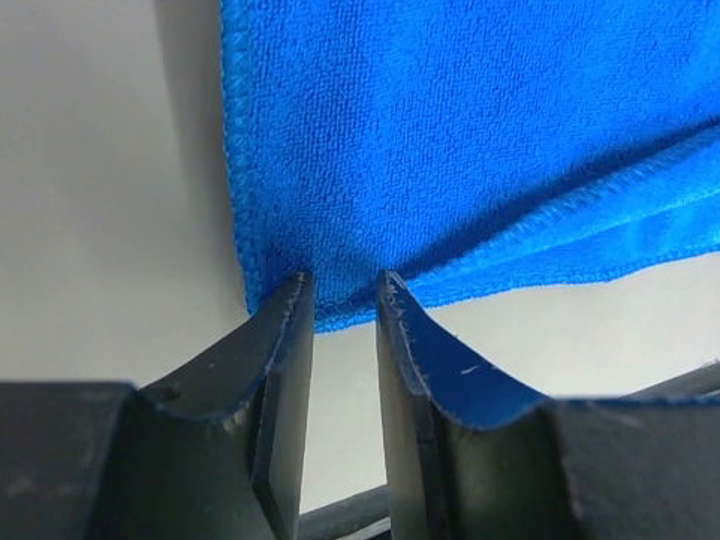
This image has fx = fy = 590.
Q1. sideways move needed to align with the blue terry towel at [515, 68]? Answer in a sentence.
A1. To line the gripper up with the blue terry towel at [515, 68], it needs to move 0.044 metres right.

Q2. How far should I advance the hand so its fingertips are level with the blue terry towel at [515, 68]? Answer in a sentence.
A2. For the fingertips to be even with the blue terry towel at [515, 68], the arm must advance 0.042 metres.

